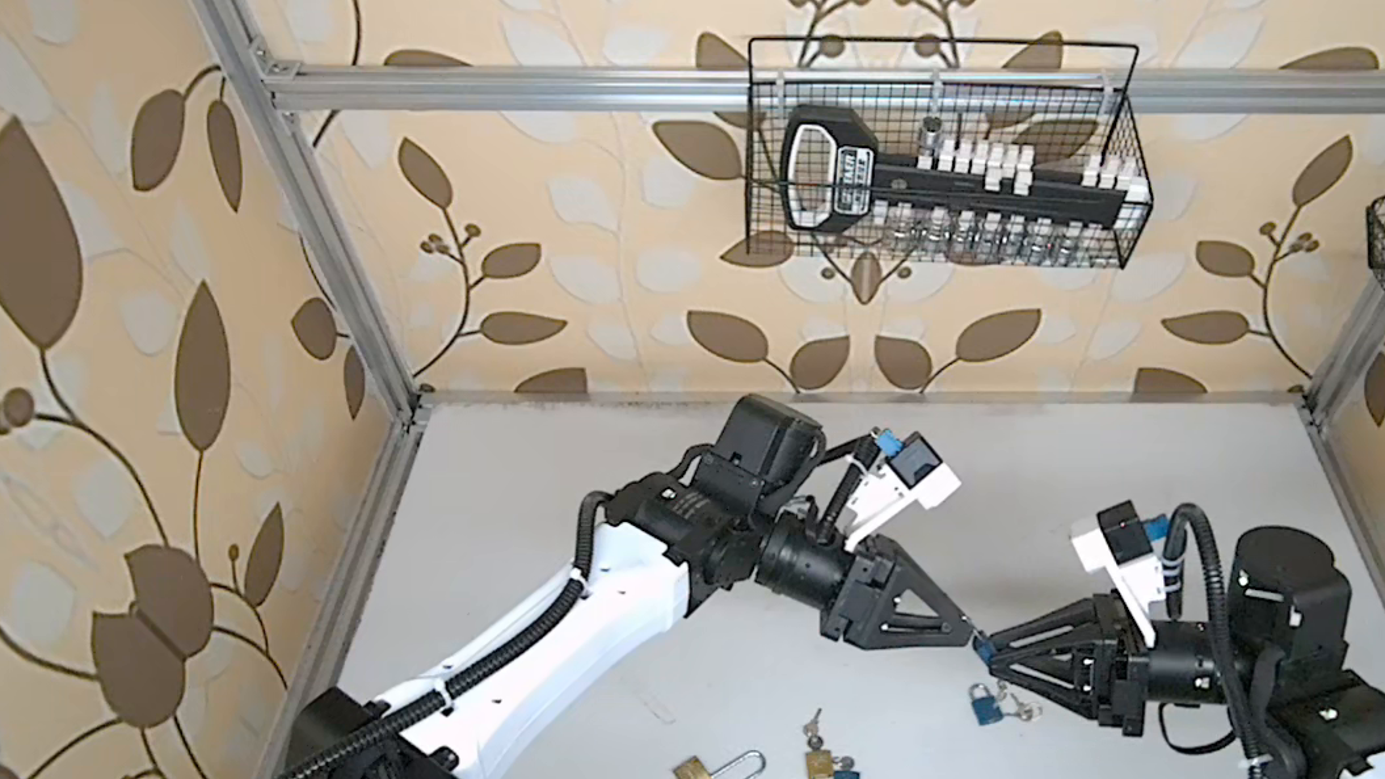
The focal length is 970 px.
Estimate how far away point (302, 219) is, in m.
1.039
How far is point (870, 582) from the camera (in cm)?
65.0
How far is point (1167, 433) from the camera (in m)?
1.190
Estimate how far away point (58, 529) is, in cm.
71.3
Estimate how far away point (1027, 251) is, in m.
0.904
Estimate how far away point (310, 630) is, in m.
1.075
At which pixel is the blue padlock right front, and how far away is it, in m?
(984, 710), 0.953 m
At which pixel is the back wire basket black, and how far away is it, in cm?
(1066, 100), 92.5 cm
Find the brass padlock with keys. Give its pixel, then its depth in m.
(819, 762), 0.915 m
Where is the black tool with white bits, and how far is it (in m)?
(837, 179), 0.863 m
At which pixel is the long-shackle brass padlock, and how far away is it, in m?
(691, 775), 0.910 m
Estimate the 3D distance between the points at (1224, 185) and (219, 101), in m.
1.012
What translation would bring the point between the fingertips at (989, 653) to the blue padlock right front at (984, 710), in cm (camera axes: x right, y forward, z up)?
4.4, 25.7, -9.7
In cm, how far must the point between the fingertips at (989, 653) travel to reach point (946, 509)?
11.6
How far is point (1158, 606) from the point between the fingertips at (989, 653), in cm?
12.1
